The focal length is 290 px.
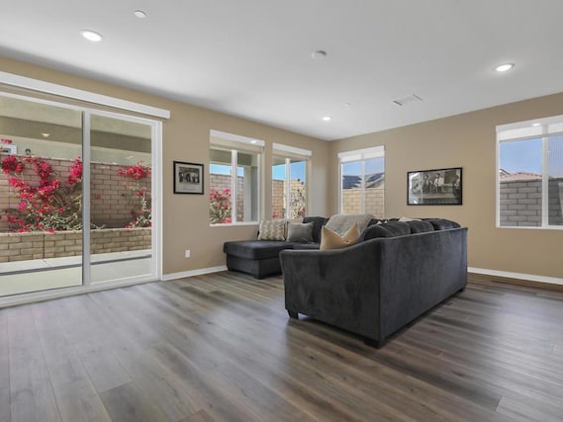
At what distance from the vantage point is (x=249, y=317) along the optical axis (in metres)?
2.76

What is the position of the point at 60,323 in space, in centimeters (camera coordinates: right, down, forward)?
(-198, 101, 262)

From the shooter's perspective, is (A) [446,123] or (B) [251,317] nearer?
(B) [251,317]

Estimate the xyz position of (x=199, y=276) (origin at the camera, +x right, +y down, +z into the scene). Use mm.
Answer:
(-1263, 1008, 4477)

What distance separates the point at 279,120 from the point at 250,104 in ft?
3.02

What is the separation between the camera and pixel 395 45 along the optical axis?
2826mm

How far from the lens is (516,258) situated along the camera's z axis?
14.1ft

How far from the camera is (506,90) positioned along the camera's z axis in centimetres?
385

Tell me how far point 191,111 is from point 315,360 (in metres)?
3.97

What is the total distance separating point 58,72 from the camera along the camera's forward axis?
11.1ft

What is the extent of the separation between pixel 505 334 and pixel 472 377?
890mm

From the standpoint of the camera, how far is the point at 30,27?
8.44 ft

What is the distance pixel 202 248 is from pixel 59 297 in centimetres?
187

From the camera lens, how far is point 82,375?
1.81 meters

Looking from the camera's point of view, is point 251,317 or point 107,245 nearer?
point 251,317

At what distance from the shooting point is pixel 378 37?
2684 millimetres

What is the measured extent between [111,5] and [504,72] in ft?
13.4

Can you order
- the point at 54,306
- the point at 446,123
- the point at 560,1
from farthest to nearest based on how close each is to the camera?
the point at 446,123, the point at 54,306, the point at 560,1

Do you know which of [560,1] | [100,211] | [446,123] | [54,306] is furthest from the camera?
[446,123]

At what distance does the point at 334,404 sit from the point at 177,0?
9.65ft

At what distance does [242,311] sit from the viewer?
9.60 ft

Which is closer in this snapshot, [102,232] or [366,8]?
[366,8]

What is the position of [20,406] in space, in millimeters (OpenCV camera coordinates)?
(-1358, 1020, 1523)
